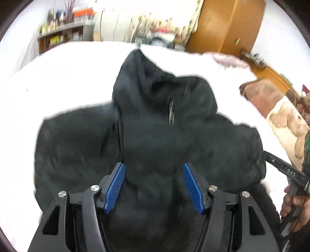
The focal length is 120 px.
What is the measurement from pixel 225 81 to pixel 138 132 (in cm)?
81.1

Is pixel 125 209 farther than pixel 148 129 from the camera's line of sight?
No

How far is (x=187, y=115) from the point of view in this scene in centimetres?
25.0

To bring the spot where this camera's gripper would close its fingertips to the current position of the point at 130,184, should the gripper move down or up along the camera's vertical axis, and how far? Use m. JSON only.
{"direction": "down", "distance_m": 0.024}

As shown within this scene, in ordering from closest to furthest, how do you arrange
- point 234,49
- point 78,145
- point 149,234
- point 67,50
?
point 149,234 < point 78,145 < point 67,50 < point 234,49

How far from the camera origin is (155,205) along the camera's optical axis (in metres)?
0.118

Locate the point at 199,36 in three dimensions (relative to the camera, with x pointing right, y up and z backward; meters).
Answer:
(0.645, 1.346, -1.148)

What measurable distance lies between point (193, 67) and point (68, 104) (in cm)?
70.4

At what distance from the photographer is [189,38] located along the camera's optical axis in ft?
4.447

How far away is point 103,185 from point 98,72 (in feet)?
1.279

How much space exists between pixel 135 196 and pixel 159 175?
0.037 meters

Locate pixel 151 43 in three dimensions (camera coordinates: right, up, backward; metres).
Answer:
(-0.020, 1.121, -1.184)

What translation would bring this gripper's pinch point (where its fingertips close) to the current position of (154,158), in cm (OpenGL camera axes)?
(0.2, 0.4, -1.6)

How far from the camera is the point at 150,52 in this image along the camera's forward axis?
665mm

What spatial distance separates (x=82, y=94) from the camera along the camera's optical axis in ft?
0.839

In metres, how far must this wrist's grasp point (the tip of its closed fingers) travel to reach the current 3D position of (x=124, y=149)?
0.039

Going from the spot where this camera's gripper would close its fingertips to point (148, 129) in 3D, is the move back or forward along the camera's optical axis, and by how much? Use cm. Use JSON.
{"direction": "forward", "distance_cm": 3.8}

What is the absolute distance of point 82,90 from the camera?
0.264m

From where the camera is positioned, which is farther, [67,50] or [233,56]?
[233,56]

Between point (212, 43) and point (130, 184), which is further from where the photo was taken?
point (212, 43)

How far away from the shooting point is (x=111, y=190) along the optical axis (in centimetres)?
7.5

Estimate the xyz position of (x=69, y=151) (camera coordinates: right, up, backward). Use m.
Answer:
(-0.106, -0.022, -0.122)

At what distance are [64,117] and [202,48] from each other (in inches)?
66.55

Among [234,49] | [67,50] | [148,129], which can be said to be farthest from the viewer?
[234,49]

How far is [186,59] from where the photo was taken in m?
0.767

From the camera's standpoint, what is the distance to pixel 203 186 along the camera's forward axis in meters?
0.075

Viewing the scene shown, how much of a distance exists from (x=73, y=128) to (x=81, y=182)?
0.070 m
